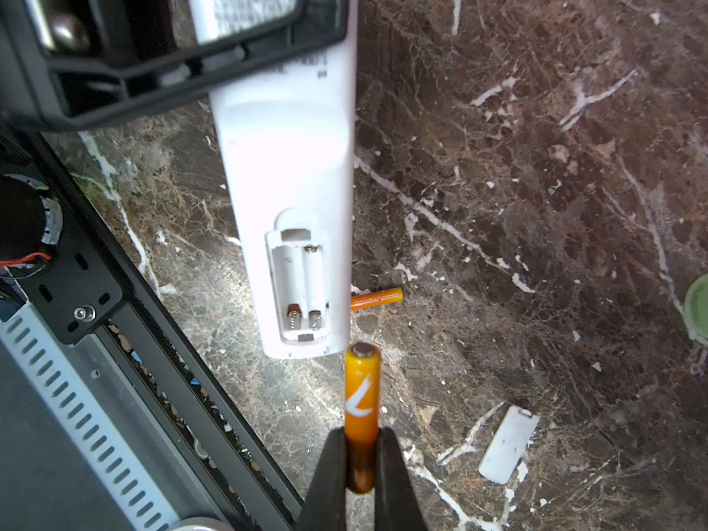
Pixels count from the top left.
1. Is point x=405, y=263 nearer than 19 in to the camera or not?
yes
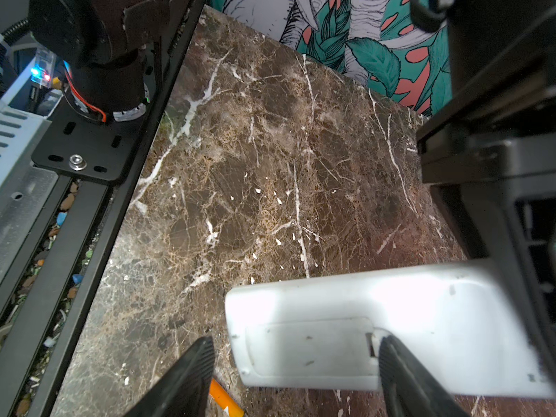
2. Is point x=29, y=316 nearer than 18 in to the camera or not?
yes
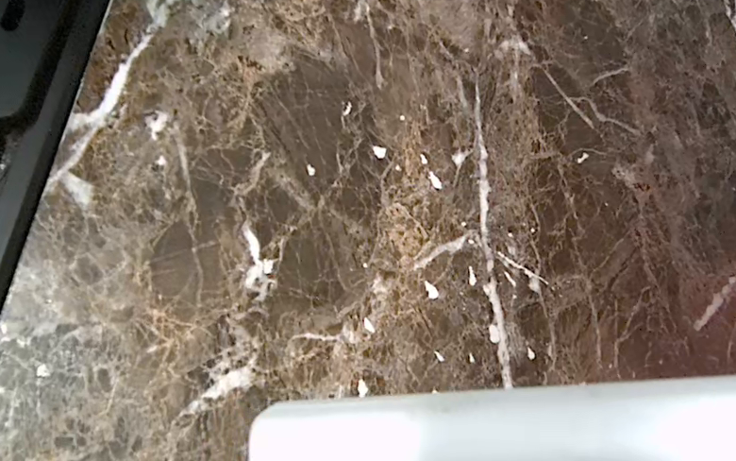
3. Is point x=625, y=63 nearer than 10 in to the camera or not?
no
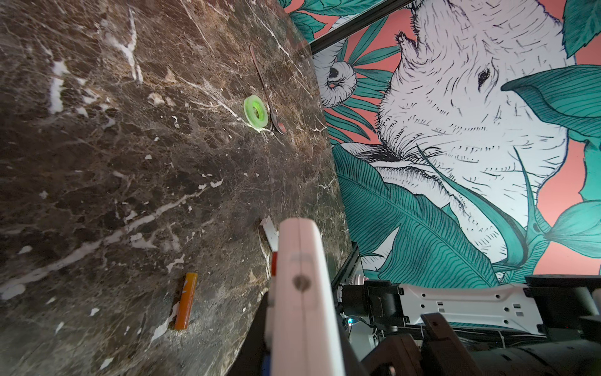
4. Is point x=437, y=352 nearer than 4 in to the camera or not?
no
